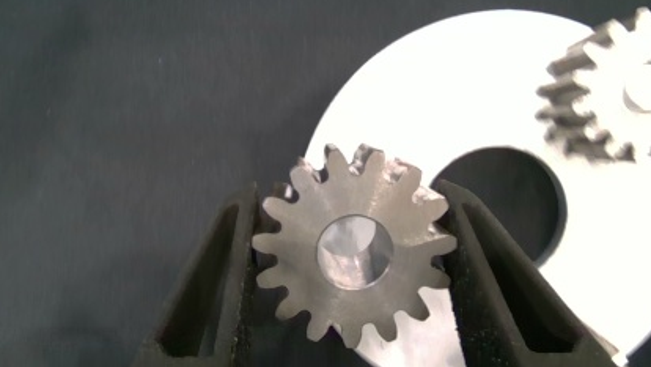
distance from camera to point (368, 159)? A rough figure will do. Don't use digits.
one hundred one millimetres
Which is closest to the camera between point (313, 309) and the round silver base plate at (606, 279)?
point (313, 309)
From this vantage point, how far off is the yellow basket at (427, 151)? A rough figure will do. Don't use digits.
yellow basket not visible
